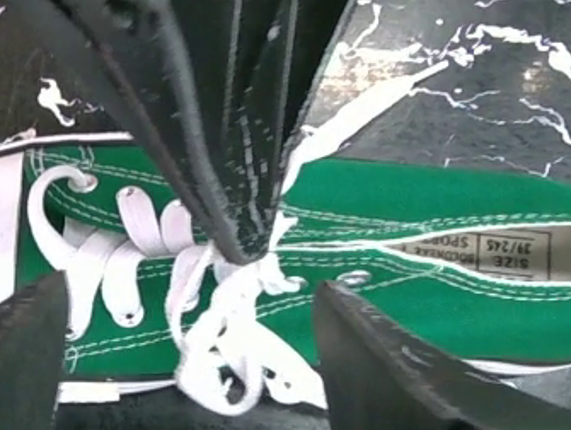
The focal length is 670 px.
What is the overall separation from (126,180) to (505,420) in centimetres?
16.1

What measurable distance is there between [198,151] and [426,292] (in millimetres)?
99

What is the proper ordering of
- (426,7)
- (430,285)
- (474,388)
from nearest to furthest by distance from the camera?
(474,388)
(430,285)
(426,7)

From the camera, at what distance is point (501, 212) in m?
0.211

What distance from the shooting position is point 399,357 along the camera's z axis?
0.100 m

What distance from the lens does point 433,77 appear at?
27.9cm

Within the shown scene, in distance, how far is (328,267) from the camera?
7.35 inches

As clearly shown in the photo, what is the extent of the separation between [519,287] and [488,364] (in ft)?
0.128

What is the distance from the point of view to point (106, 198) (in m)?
0.208

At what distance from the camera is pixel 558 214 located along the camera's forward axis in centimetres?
20.8

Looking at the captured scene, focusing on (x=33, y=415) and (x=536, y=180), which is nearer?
(x=33, y=415)

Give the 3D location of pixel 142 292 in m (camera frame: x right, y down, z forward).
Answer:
(-0.043, 0.023, 0.197)

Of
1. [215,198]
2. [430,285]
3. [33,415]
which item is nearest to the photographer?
[33,415]

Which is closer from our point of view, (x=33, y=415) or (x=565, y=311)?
(x=33, y=415)

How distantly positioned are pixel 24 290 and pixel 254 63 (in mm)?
63

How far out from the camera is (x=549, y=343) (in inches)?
8.23

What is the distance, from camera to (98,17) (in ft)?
0.332

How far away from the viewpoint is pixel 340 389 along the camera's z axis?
4.96 inches

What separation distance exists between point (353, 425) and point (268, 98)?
68 millimetres

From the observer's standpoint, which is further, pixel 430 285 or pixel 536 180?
pixel 536 180

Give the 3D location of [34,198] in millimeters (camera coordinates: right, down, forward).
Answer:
(-79, -5, 202)

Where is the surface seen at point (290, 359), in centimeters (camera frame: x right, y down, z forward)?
(0.1, 4.2, 19.7)

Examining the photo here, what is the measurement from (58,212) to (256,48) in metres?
0.104
